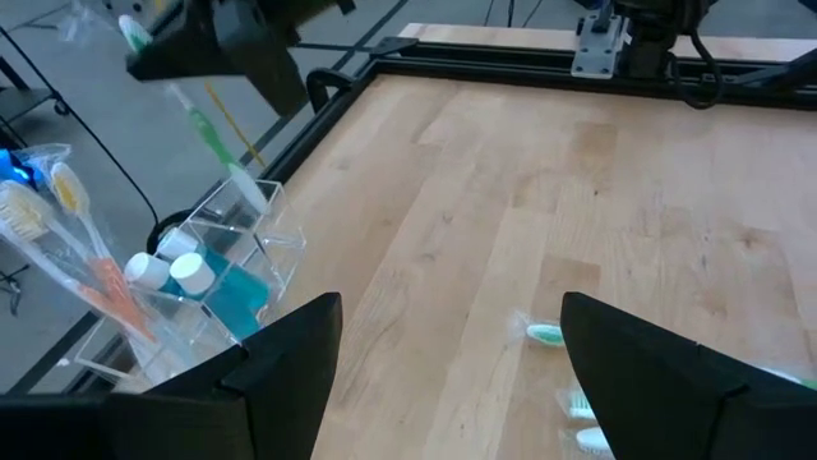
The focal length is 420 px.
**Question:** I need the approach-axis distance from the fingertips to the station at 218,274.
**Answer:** Roughly 18.0 centimetres.

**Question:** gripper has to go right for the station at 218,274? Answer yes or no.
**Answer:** No

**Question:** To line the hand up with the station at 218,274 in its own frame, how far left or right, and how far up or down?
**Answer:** 15.4 centimetres to the left, 7.6 centimetres down.

